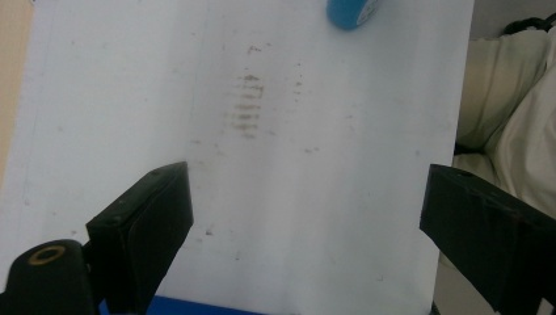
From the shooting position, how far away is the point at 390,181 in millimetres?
322

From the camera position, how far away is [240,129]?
1.069 ft

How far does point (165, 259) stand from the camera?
7.8cm

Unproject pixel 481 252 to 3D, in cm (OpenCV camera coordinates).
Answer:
(5.1, 2.4, 7.0)

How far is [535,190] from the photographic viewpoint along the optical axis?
38.2cm

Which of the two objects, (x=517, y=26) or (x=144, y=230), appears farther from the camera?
(x=517, y=26)

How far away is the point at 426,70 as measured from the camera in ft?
1.06

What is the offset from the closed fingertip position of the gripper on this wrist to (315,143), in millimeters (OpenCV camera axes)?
(33, -23, 211)

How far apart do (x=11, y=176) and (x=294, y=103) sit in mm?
341

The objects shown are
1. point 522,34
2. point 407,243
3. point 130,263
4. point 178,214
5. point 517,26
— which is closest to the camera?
point 130,263

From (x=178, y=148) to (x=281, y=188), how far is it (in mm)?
126

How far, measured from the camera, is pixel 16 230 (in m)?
0.33

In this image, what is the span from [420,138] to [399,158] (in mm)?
33

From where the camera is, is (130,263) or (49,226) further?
(49,226)

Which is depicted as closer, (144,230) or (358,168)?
(144,230)

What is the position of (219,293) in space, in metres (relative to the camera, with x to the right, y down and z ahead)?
(-0.066, 0.154, 0.323)

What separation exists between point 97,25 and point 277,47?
0.21 meters

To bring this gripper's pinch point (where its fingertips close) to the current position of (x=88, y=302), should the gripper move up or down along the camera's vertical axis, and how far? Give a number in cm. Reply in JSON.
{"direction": "down", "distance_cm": 1.7}

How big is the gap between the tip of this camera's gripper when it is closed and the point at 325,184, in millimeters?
216

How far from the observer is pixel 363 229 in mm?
322

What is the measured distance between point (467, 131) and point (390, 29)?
0.26 meters

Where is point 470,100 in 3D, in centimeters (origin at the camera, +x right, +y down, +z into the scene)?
(29.9, -8.9, 43.9)

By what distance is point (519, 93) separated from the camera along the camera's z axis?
42.3cm

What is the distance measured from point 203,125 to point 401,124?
8.91 inches

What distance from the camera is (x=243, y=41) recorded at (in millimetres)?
328

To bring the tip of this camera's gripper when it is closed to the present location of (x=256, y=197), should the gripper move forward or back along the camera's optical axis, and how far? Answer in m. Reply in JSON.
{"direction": "forward", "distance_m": 0.211}

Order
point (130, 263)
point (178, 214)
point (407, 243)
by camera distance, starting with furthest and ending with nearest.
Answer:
point (407, 243) > point (178, 214) > point (130, 263)
